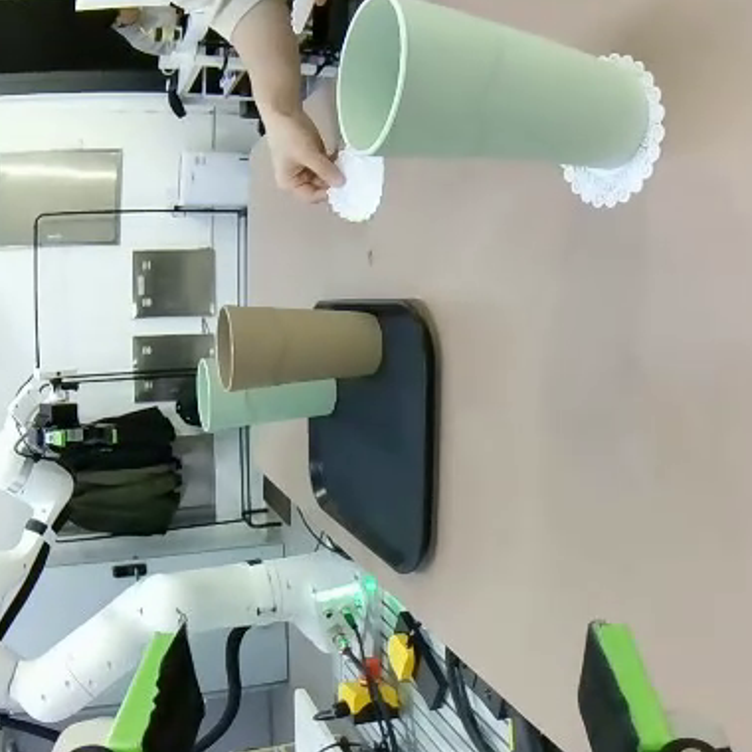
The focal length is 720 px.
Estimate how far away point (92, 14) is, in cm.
383.5
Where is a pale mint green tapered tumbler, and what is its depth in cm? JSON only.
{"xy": [280, 408], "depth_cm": 83.6}
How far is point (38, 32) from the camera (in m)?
3.740
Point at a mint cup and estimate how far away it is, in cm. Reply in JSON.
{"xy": [438, 82], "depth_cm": 29.2}
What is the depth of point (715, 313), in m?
0.330
